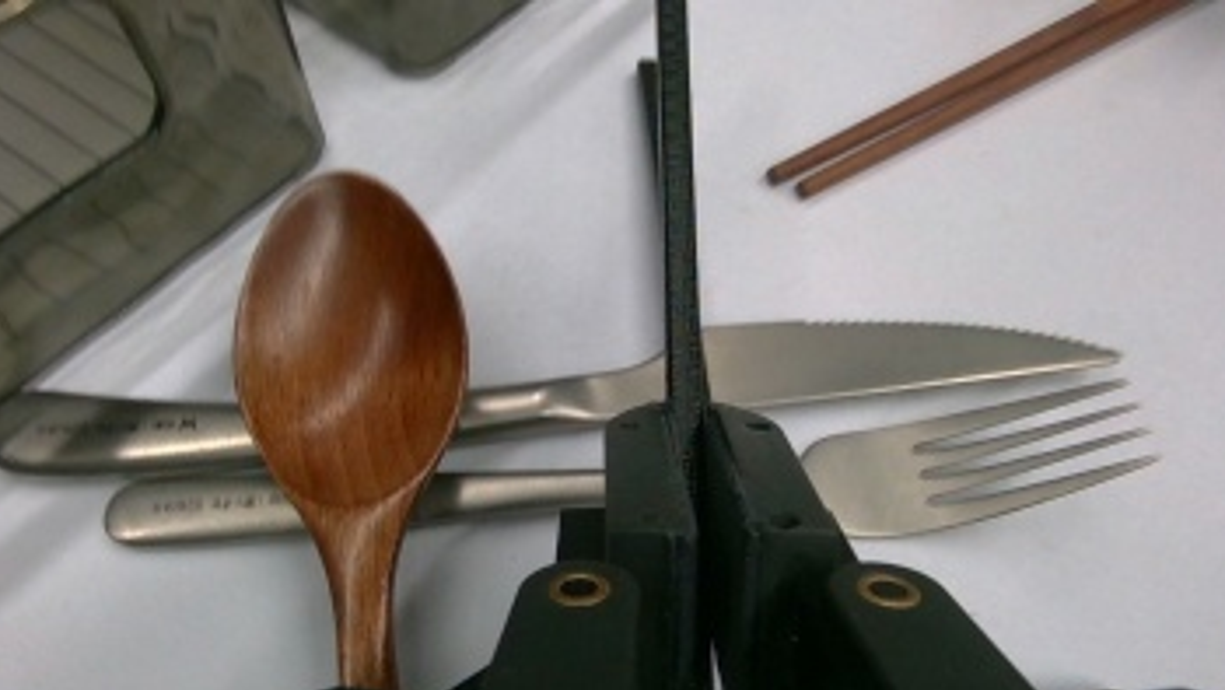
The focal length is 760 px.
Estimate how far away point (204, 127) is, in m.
0.151
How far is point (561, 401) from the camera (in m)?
0.155
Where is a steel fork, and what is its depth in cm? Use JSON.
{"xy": [960, 464], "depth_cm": 16.1}
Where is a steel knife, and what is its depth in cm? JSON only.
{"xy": [855, 359], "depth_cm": 16.5}
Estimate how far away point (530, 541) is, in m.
0.145
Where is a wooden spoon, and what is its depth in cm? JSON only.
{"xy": [351, 352], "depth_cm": 14.5}
